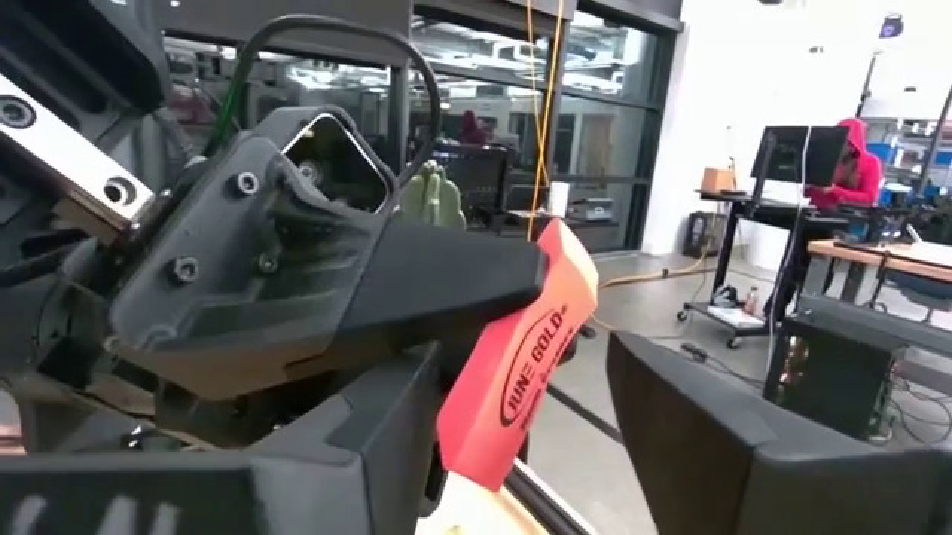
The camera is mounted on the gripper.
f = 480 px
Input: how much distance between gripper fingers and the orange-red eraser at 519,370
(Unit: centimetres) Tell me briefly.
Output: Distance from the claw tips to the orange-red eraser at 519,370 is estimated at 1.3 cm.
